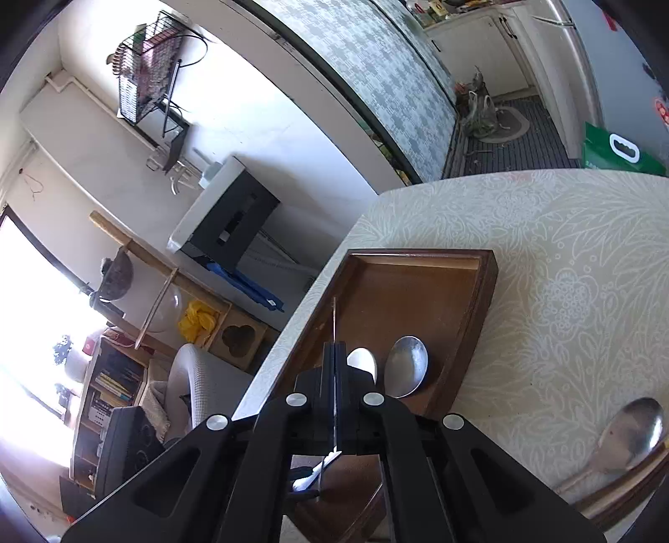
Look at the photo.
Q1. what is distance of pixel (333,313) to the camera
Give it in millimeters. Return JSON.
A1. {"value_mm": 296}

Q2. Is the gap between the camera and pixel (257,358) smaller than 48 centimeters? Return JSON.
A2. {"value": false}

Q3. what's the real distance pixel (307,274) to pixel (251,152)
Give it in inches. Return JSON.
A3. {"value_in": 30.5}

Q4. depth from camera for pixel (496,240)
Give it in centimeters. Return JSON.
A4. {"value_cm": 21.2}

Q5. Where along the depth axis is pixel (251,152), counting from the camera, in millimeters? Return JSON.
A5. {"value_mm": 723}

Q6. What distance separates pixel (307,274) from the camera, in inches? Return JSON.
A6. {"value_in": 54.7}

